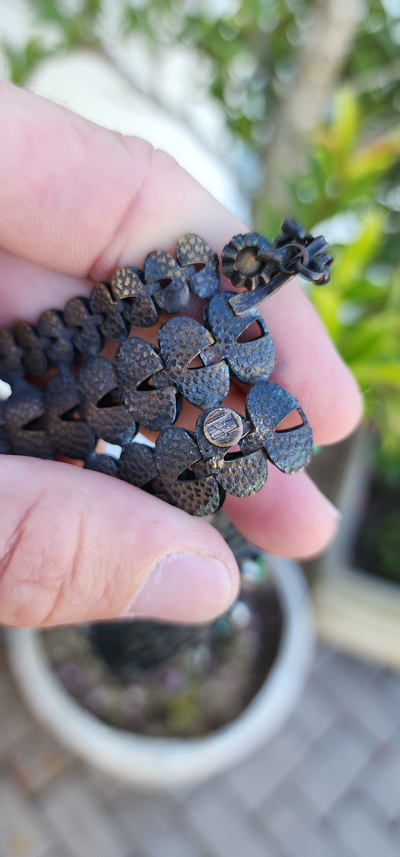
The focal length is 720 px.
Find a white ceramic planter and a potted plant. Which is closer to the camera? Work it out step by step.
White ceramic planter: at (173, 751), depth ≈ 71.5 cm
Potted plant: at (175, 687), depth ≈ 79.3 cm
Compare the depths: 71.5 < 79.3
Answer: white ceramic planter
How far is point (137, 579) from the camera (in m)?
0.454
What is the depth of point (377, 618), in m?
0.894
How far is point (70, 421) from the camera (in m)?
0.513
